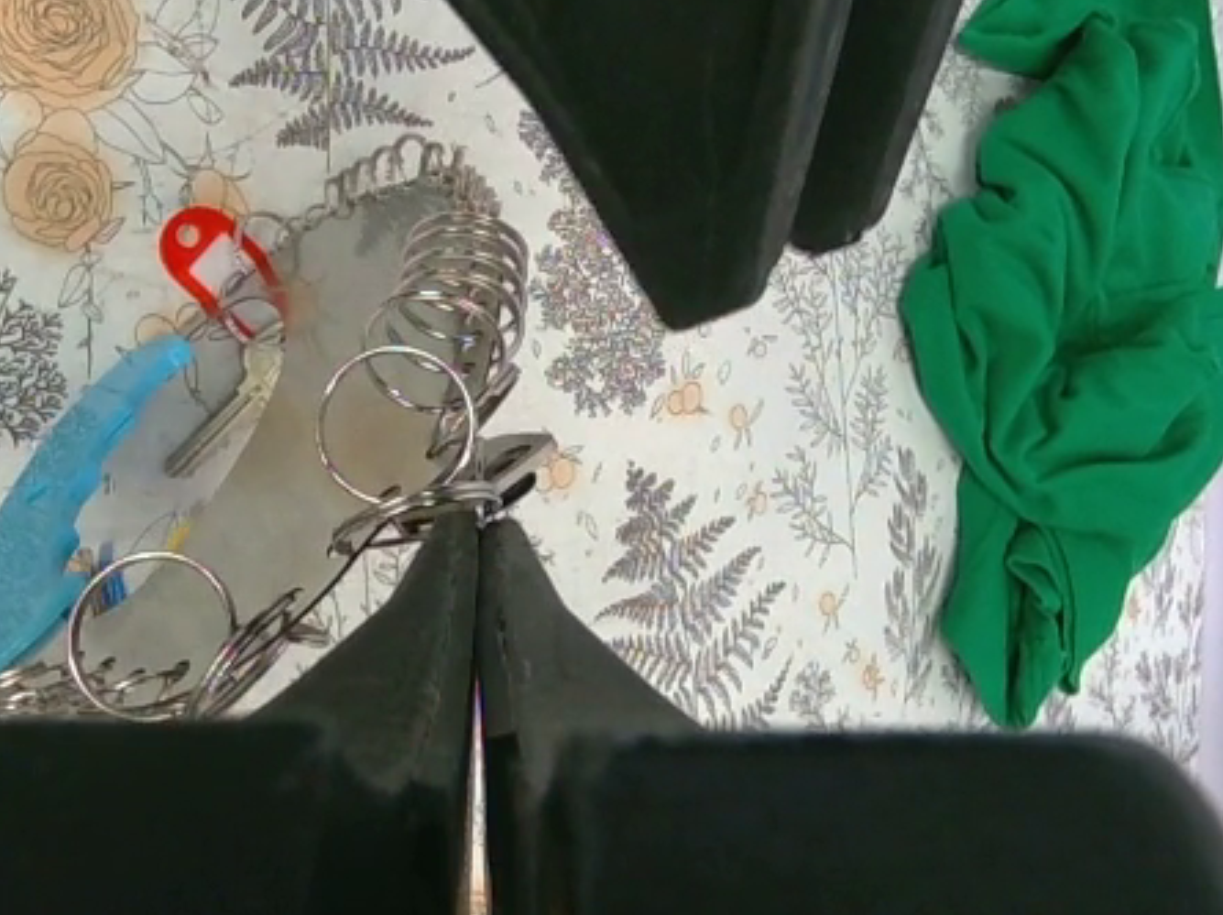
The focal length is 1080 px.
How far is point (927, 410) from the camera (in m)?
0.441
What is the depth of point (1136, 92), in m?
0.416
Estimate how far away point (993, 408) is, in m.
0.426
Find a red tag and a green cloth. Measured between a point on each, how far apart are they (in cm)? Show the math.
Red tag: at (204, 245), depth ≈ 27.9 cm
Green cloth: at (1075, 339), depth ≈ 44.1 cm
Difference across the image ≈ 31.7 cm
Depth difference = 44.1 - 27.9 = 16.2 cm
Total distance = √(difference across the image² + depth difference²) = √(31.7² + 16.2²) = 35.6 cm
